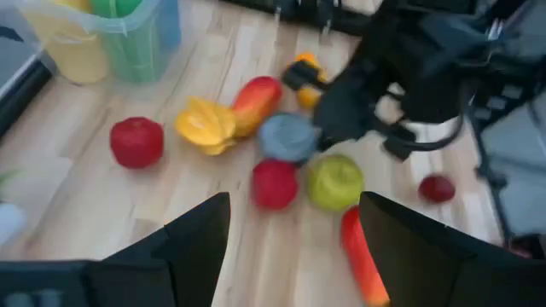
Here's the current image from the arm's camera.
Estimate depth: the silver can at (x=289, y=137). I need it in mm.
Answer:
362 mm.
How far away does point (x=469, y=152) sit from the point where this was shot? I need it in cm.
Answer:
49.8 cm.
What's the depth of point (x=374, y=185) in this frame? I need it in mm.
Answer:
425 mm.
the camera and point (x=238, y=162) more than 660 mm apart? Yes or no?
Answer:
No.
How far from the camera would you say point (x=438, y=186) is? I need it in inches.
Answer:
15.8 in.
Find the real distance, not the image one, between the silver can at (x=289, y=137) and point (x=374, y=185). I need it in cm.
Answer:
16.4 cm.
